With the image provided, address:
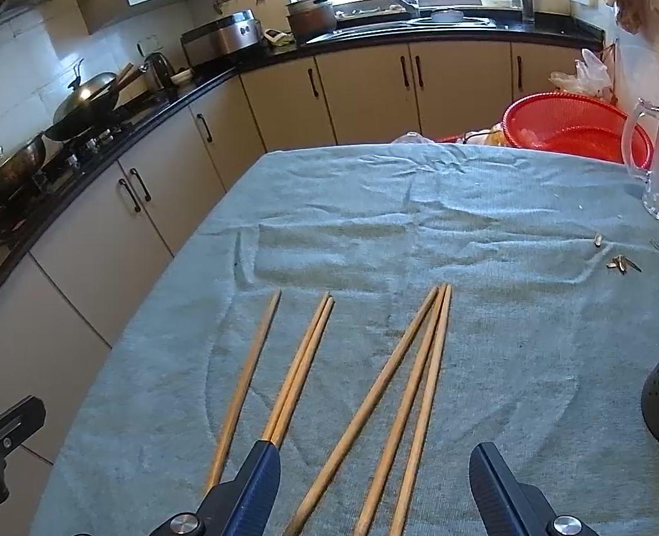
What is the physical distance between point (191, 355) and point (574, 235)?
0.410m

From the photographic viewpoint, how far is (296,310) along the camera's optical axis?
356 millimetres

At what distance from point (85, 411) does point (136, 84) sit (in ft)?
5.949

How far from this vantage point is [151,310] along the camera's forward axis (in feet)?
1.364

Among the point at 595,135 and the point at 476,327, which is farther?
the point at 595,135

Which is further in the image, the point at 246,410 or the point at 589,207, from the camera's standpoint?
the point at 589,207

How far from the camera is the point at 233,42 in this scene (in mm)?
1428

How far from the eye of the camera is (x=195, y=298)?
408 mm

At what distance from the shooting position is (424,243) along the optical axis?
0.384 m

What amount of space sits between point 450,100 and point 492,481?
1506 millimetres

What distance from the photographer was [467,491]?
7.84 inches

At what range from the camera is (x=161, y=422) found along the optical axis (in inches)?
11.68

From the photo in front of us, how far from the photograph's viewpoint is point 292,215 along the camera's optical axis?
1.575 feet

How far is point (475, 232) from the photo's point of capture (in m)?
0.381

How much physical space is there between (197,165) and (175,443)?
126.4 centimetres

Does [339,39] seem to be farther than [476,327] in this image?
Yes

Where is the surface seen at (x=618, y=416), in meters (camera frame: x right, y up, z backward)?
(0.207, -0.097, -0.202)

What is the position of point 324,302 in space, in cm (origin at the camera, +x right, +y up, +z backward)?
(-0.4, -3.1, -34.8)

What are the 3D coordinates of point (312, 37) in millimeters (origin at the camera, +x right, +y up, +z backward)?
(-114, 1139, -1628)

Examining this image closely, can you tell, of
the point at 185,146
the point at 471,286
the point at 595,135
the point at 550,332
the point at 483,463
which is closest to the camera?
the point at 483,463

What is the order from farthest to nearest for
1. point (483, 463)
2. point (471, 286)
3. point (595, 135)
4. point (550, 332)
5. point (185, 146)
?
point (185, 146), point (595, 135), point (471, 286), point (550, 332), point (483, 463)

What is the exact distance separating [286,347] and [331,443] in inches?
3.96

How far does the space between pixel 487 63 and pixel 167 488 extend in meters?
1.493
